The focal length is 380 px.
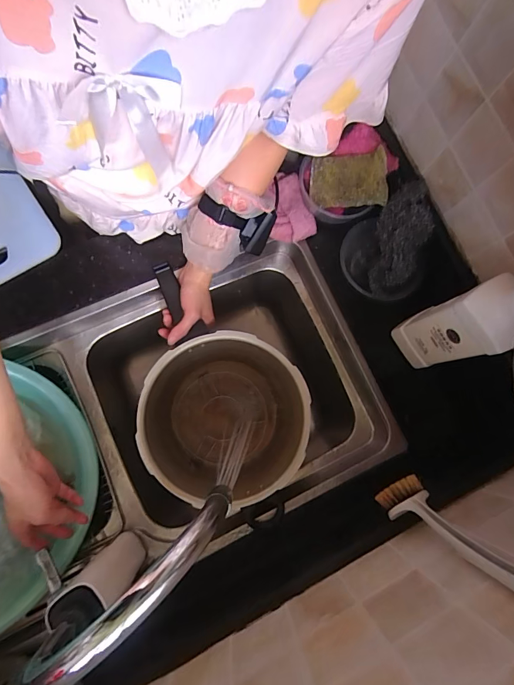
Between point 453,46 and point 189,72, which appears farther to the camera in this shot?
point 453,46

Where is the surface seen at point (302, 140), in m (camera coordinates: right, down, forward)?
(0.049, -0.219, 0.408)

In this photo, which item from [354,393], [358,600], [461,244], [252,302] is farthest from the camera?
[252,302]

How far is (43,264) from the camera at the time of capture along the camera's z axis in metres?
0.605

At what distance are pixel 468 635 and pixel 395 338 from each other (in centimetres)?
40.4

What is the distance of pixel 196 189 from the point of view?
42.0cm

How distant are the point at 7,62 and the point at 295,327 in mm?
648

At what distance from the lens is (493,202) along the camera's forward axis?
1.587 ft

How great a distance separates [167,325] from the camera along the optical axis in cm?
59.8

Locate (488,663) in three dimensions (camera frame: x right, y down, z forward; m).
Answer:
(0.172, 0.239, 0.279)

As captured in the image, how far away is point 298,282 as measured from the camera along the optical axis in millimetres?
683

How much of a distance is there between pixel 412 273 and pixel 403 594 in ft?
1.433

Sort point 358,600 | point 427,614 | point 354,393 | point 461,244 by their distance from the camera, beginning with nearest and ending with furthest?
1. point 427,614
2. point 358,600
3. point 461,244
4. point 354,393

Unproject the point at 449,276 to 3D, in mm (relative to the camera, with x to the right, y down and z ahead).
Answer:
(302, -103, 588)

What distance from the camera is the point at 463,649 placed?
0.299 meters

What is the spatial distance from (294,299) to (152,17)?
0.566 meters

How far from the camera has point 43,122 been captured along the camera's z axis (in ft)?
1.019

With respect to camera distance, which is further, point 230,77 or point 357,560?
point 357,560

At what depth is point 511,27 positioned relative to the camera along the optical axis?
15.03 inches

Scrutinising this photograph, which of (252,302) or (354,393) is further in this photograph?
(252,302)

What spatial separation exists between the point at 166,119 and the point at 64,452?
1.682 feet

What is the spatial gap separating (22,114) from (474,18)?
18.45 inches

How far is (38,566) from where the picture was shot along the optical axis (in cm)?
51.5
